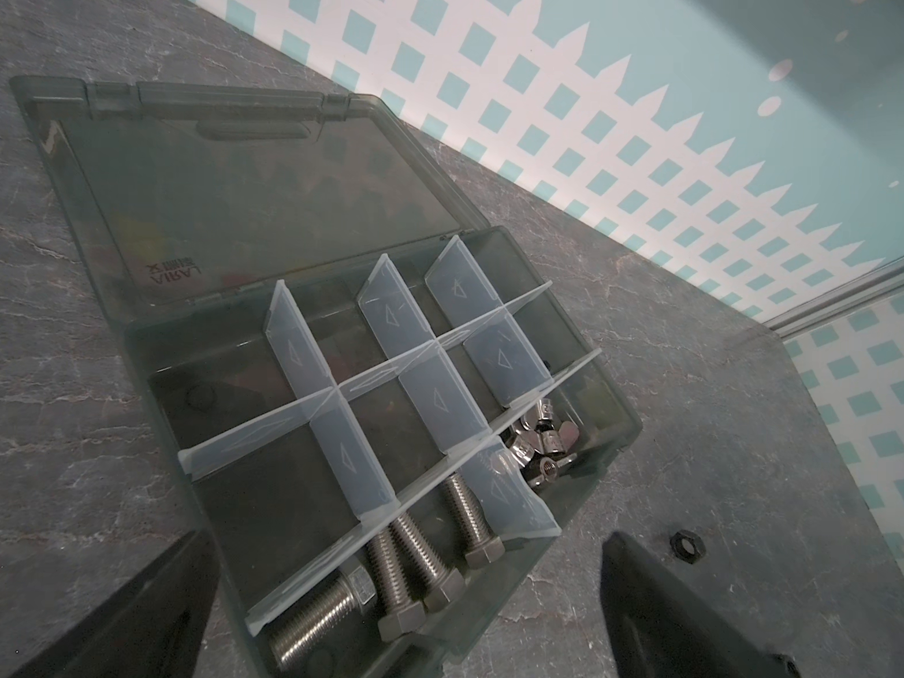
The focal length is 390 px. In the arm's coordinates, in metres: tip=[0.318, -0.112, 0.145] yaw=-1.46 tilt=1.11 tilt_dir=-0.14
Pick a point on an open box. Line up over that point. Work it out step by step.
Open box: at (594, 474)
Spot straight below the gripper: (311, 578)
Offset right in the image ~ 0.192 m
Offset up in the image ~ 0.060 m
Image right, in the arm's axes = (cos(yaw), sin(yaw)) = (cos(-1.46), sin(-1.46)) = (0.111, -0.994)
Image up, in the arm's axes = (-sin(yaw), cos(yaw)) = (0.994, 0.111)
Move = offset right * image right + offset up * image up = 0.192 * (0.111, -0.994) + 0.060 * (0.994, 0.111) = (0.081, -0.184) m
Target = tip + move = (0.318, -0.112) + (0.081, -0.184) = (0.399, -0.296) m
Length of the move = sqrt(0.081**2 + (-0.184)**2) = 0.201 m
Lined up before moving (within 0.02 m)? 0.201 >= 0.02, so no
